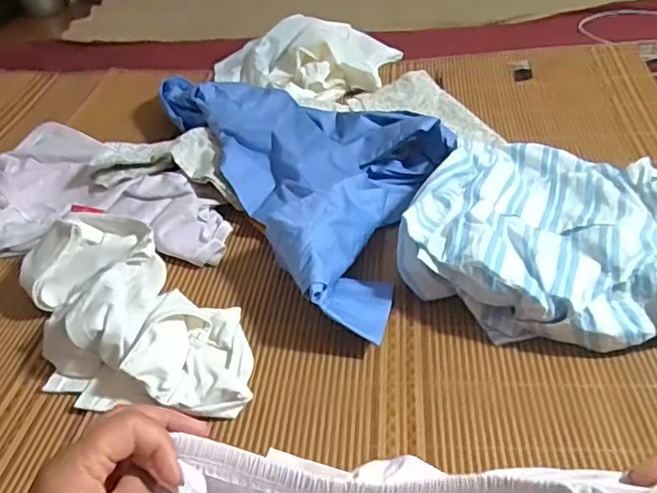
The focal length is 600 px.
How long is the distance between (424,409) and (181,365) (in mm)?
223

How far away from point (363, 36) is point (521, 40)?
1.058ft

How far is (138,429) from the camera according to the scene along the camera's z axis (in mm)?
332

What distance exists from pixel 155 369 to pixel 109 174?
0.401 meters

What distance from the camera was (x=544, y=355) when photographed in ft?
1.911

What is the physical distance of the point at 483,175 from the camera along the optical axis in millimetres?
739

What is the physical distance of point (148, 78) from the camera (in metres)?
1.222

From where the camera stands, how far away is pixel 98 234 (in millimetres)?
678

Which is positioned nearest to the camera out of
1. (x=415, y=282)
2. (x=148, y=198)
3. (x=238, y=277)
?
(x=415, y=282)

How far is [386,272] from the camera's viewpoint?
69.2 centimetres

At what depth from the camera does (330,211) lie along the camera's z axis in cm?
65.5

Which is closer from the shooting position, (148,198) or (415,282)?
(415,282)

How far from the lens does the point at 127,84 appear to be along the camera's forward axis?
118.4 cm

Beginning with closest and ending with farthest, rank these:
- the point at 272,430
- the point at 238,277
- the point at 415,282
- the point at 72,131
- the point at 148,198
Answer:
the point at 272,430, the point at 415,282, the point at 238,277, the point at 148,198, the point at 72,131

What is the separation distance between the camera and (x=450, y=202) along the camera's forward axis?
659mm

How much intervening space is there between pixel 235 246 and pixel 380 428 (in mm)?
310

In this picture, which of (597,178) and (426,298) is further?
(597,178)

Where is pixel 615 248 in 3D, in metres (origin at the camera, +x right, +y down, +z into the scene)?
(0.288, 0.002, 0.608)

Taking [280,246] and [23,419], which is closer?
[23,419]

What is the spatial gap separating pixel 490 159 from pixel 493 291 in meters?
0.264

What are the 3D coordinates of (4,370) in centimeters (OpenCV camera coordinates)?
(-32.4, 12.4, 59.9)

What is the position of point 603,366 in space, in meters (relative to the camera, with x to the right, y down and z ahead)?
(0.256, 0.112, 0.567)

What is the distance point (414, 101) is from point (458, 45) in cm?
31.3
